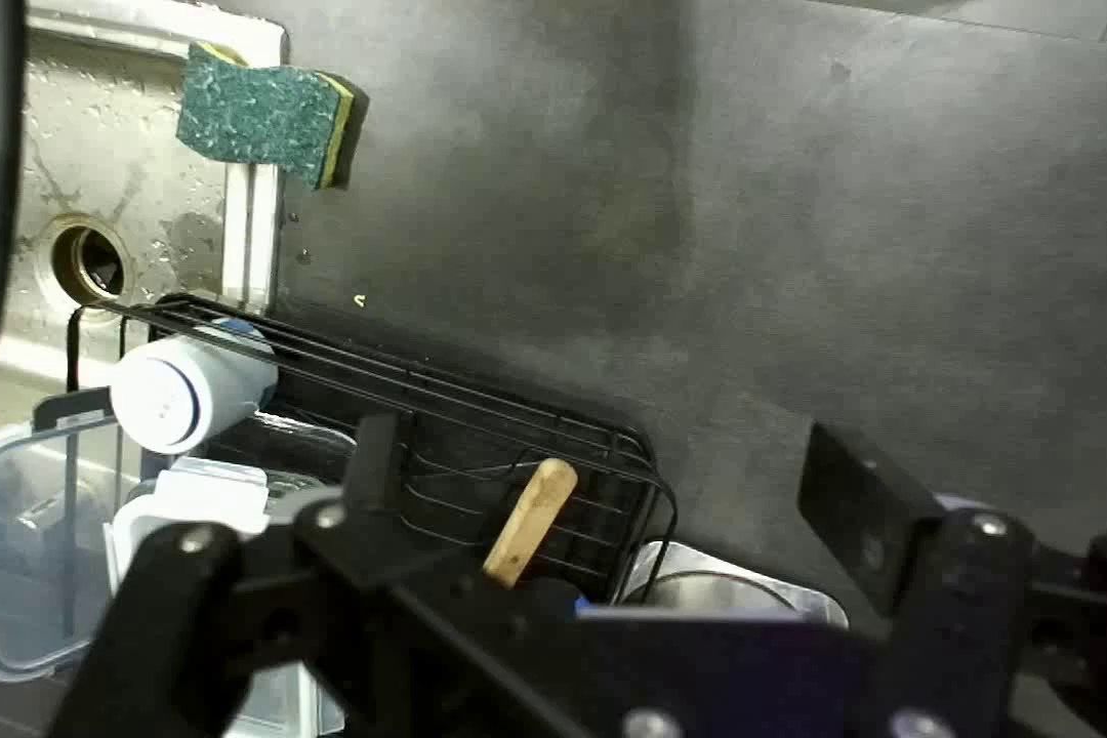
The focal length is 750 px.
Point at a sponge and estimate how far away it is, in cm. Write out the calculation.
Pixel: (262, 116)
Edge pixels: (181, 94), (356, 140)
Apparent span = √((356 - 181)² + (140 - 94)²) = 181 px
Real span ≈ 12.0 cm
Distance from the camera = focal length × real span / apparent span = 750 × 12.0 / 181 = 49.7 cm
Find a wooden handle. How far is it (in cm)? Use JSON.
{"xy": [532, 521], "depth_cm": 50.4}
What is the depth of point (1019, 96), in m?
0.423
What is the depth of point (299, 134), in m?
0.501
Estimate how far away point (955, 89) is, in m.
0.429
